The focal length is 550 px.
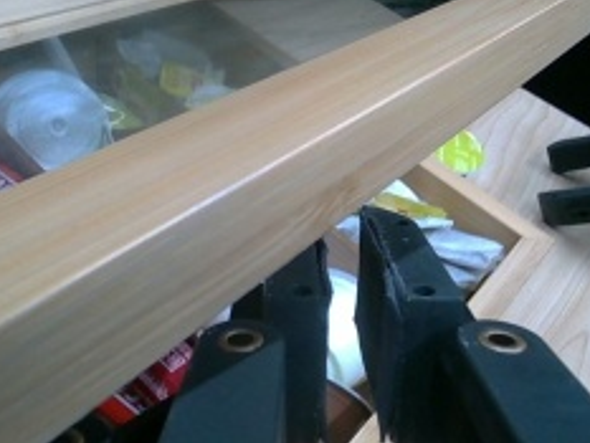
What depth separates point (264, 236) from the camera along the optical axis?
0.238ft

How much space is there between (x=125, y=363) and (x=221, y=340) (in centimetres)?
1.3

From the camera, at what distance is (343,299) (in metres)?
0.212

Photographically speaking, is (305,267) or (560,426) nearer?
(560,426)

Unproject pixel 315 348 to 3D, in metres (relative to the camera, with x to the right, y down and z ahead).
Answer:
(0.003, 0.018, 0.079)

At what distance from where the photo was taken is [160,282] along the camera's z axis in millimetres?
62

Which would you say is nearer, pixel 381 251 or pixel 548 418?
pixel 548 418

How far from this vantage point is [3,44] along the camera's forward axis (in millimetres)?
239

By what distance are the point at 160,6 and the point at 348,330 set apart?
0.212 metres

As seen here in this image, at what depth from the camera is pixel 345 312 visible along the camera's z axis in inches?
8.21

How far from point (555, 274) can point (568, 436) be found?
0.315 metres

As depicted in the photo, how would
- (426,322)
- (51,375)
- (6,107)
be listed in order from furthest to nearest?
(6,107), (426,322), (51,375)

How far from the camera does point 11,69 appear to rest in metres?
0.237

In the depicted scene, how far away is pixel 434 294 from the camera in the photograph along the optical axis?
0.252 ft

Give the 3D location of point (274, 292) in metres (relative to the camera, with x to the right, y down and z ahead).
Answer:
(-0.003, 0.010, 0.079)

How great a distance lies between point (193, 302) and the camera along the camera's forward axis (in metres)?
0.067

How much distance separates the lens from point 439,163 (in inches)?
10.31

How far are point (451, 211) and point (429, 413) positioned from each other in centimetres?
18.5

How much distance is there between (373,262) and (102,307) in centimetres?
4.9

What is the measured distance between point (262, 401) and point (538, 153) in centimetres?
42.2

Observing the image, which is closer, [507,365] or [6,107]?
[507,365]

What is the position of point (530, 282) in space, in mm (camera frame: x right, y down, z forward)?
(140, 36, 331)

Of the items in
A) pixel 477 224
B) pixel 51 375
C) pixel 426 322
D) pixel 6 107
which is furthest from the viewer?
pixel 477 224
